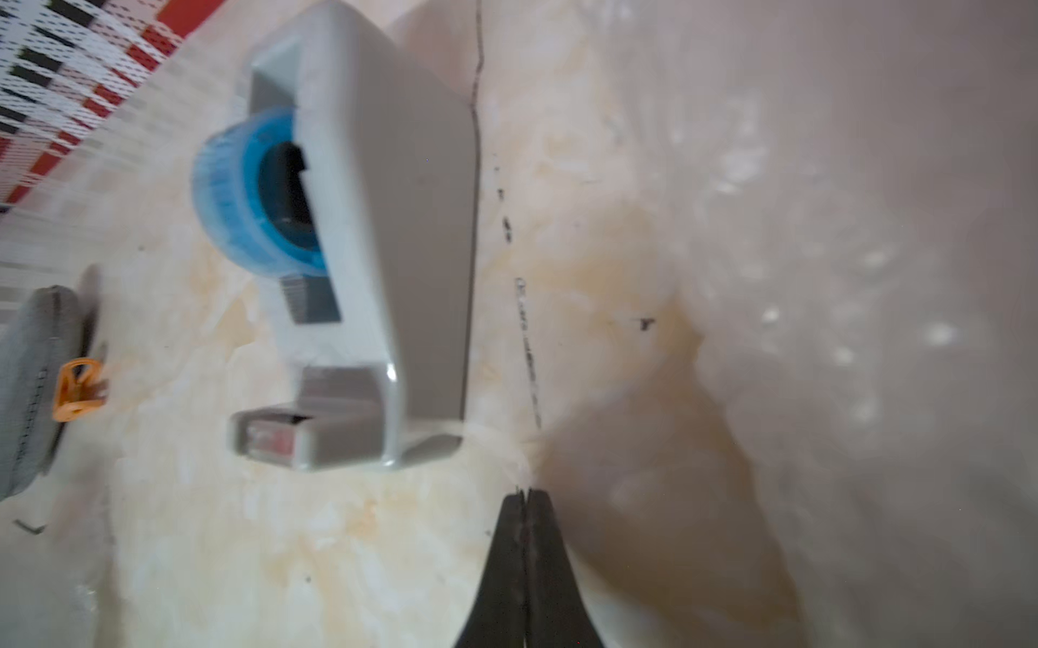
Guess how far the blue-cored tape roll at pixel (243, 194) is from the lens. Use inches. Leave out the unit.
3.3
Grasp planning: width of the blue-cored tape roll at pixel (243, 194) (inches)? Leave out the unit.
1.0
